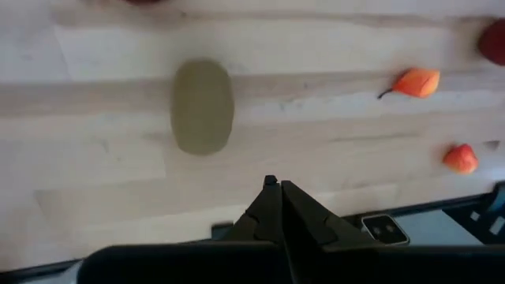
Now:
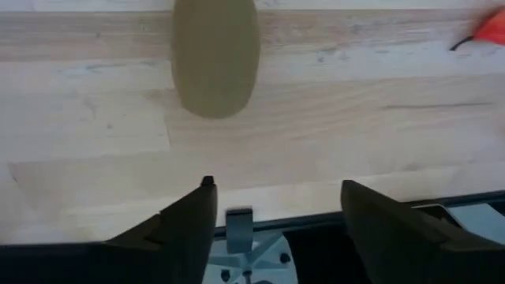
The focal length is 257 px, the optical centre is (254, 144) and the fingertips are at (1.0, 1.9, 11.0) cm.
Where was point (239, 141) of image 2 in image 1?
[221, 169]
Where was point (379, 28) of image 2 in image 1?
[324, 84]
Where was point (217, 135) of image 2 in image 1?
[203, 165]
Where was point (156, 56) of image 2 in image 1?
[159, 109]
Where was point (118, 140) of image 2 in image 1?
[125, 170]
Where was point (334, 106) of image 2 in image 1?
[295, 141]
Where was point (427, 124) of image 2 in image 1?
[368, 151]
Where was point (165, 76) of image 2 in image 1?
[165, 123]
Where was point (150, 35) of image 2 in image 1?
[155, 94]
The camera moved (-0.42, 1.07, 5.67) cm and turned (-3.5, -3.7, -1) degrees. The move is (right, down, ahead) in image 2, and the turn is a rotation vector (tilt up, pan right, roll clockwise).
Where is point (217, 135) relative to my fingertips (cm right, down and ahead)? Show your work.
Same point in image 1: (203, 165)
Lens distortion: small, but the shift is too small to rely on once the turn is undone
Estimated depth ≈ 19.4 cm
Right of the camera = (x − centre x) × depth / focal length = (217 − 254) × 19.4 / 257 = -2.8 cm
Down from the camera = (y − centre y) × depth / focal length = (135 − 144) × 19.4 / 257 = -0.7 cm
From the fingertips = (right, down, depth) − fingertips = (-2.8, -0.7, 19.4) − (1.0, 1.9, 11.0) = (-3.8, -2.6, 8.4) cm
Would closing now pinch that exact spot? no
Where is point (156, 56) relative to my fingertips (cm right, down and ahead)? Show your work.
Same point in image 1: (159, 109)
Lens distortion: small
With the camera's turn undone = (159, 109) rotated by (3.5, 3.7, 1) degrees = (177, 92)
Shift in y = 92 − 56 = 36 px
Pixels from centre = 92 − 144 = -52 px
Depth = (focal length × move down − pixels from centre × move ahead) / shift = (257 × 1.07 − (-52) × 5.67) / 36 = (274.99 − (-294.84)) / 36 = 569.83 / 36 = 15.8 cm
Right of the camera = (x − centre x) × depth / focal length = (156 − 254) × 15.8 / 257 = -6.0 cm
Down from the camera = (y − centre y) × depth / focal length = (56 − 144) × 15.8 / 257 = -5.4 cm
From the fingertips = (right, down, depth) − fingertips = (-6.0, -5.4, 15.8) − (1.0, 1.9, 11.0) = (-7.0, -7.3, 4.8) cm
Would closing now pinch that exact spot? no
